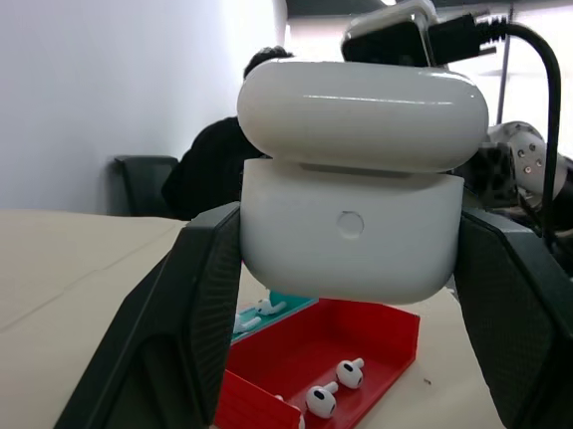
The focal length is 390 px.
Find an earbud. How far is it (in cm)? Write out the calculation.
Location: (349, 369)
Edges: (336, 373), (362, 373)
Size in pixels = 362 - 336 = 26 px
Real size ~ 1.8 cm
Depth = focal length * real size / size in pixels = 390 * 1.8 / 26 = 27.0 cm
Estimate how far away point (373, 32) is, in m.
0.19
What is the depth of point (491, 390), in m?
0.07
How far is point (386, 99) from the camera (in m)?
0.08
